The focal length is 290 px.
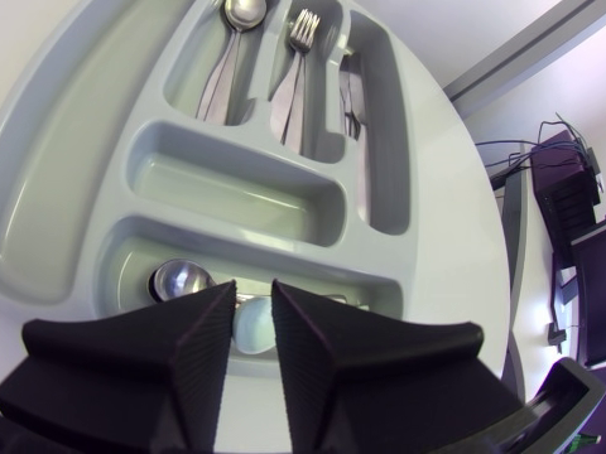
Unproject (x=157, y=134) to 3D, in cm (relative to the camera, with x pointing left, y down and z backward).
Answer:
(7.6, -4.9, -13.1)

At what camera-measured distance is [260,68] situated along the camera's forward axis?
0.643 feet

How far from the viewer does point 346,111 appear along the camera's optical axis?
255mm

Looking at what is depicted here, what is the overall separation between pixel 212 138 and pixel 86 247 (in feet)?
0.278

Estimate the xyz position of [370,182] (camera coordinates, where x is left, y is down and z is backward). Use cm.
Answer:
(-5.9, -3.8, -24.4)

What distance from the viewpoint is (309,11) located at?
256 millimetres

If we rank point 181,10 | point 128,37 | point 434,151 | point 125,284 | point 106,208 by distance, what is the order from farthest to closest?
point 434,151 → point 181,10 → point 128,37 → point 125,284 → point 106,208

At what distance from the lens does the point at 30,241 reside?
0.358 feet

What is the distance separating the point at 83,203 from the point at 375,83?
28.0 cm

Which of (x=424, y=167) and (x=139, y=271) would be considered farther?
(x=424, y=167)

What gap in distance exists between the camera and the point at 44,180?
0.120m

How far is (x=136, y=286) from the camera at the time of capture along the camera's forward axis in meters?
0.137

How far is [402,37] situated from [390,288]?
629 millimetres

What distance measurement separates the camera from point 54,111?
126mm

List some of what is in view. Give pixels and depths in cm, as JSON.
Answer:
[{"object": "spoon", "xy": [244, 11], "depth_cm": 21.7}]

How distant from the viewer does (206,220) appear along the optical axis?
0.131 m

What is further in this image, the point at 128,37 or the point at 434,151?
the point at 434,151

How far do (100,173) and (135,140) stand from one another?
49 mm
